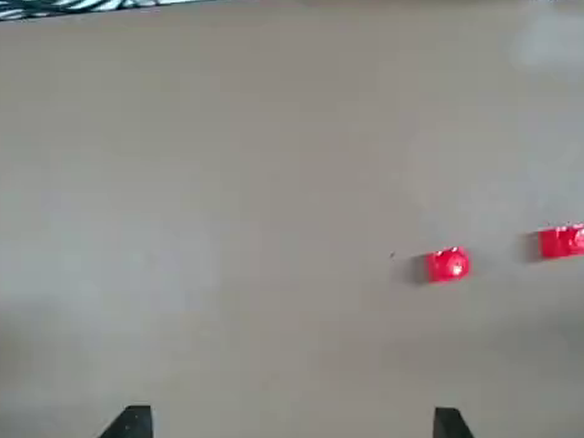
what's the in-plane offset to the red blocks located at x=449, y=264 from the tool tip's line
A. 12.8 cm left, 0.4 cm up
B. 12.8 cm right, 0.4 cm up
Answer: B
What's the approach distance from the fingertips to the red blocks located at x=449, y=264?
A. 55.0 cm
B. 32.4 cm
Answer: B
